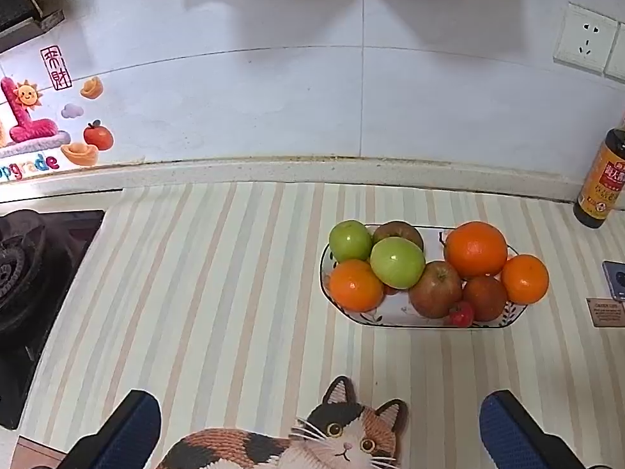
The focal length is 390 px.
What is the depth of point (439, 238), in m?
0.520
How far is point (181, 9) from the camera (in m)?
0.396
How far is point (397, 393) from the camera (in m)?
0.415
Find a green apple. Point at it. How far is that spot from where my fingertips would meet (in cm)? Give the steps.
Where the fingertips would meet: at (317, 380), depth ≈ 13.1 cm
Green apple: at (398, 263), depth ≈ 41.8 cm
Forward = object depth − fingertip depth = 41.8 − 13.1 = 28.7 cm
Right of the fingertips ≈ 8.7 cm
Down from the fingertips ≈ -5.1 cm
Total distance = √(forward² + right² + down²) = √(28.7² + 8.7² + (-5.1)²) = 30.4 cm
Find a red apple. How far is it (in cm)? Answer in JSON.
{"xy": [96, 133], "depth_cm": 56.2}
